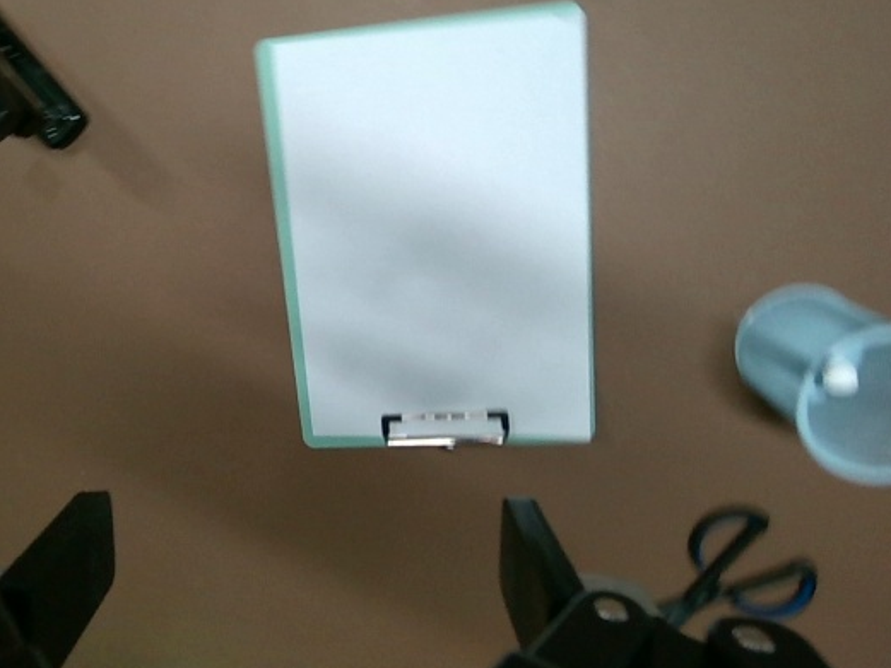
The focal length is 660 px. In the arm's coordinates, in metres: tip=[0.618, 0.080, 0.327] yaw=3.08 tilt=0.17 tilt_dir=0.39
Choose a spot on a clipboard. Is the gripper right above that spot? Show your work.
Clipboard: pixel (426, 140)
Going straight down, the gripper lands at: (403, 270)
Error right in the picture ≈ 0.016 m
Error up in the picture ≈ 0.093 m
Picture right, in the arm's axes = (cos(yaw), sin(yaw)) = (cos(3.08), sin(3.08)) = (-0.998, 0.062)
Picture up, in the arm's axes = (-sin(yaw), cos(yaw)) = (-0.062, -0.998)
Move = error right × picture right + error up × picture up = 0.016 × (-0.998, 0.062) + 0.093 × (-0.062, -0.998) = (-0.022, -0.092) m
Goal = tip + move = (0.618, 0.080) + (-0.022, -0.092) = (0.596, -0.012) m
Length of the move = √((-0.022)² + (-0.092)²) = 0.095 m
Lined up (within 0.02 m)? 0.095 ≥ 0.02, so no
